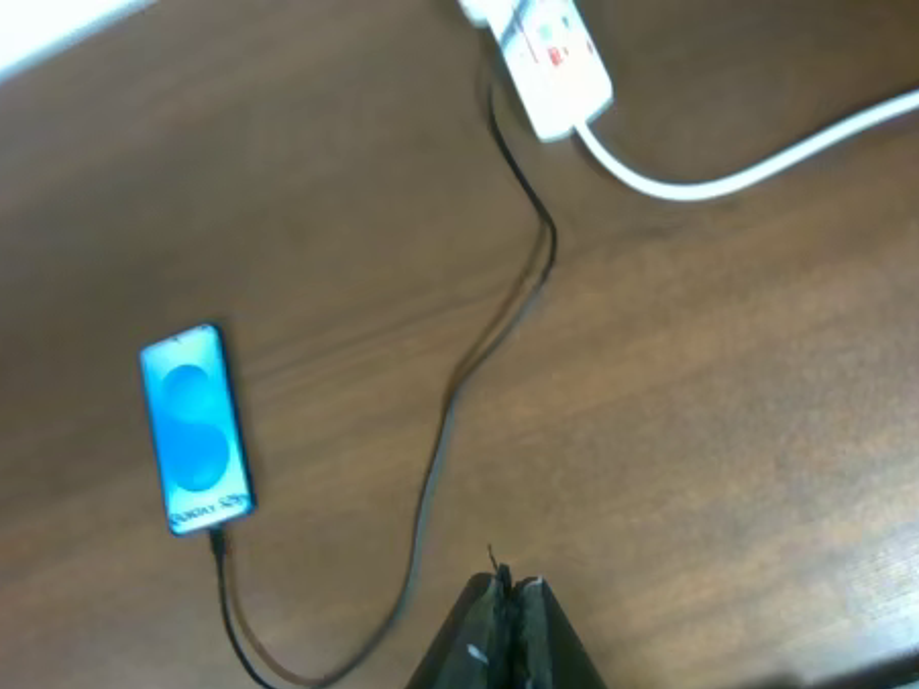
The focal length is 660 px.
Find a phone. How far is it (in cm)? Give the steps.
Location: (208, 498)
Endpoints: (175, 334), (214, 524)
Size in pixels = √((214 − 175)² + (524 − 334)²) = 194 px
True size ≈ 15.8 cm
Distance from the camera = focal length × true size / size in pixels = 660 × 15.8 / 194 = 53.8 cm
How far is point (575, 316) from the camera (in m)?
0.484
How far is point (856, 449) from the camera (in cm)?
43.1
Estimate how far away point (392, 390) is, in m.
0.503
